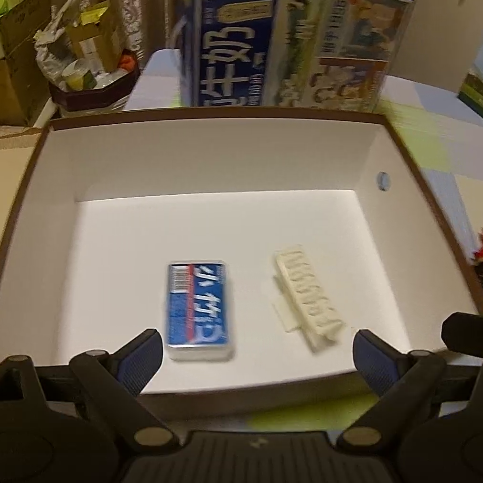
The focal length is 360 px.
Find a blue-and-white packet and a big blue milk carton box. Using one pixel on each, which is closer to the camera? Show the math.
Blue-and-white packet: at (198, 308), depth ≈ 28.7 cm
Big blue milk carton box: at (291, 41), depth ≈ 36.6 cm
Compare the depths: 28.7 < 36.6
Closer to the camera: blue-and-white packet
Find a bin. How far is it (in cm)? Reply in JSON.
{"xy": [91, 74], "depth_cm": 88.1}
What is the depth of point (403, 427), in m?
0.06
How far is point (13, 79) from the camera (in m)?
0.77
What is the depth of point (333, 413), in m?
0.28
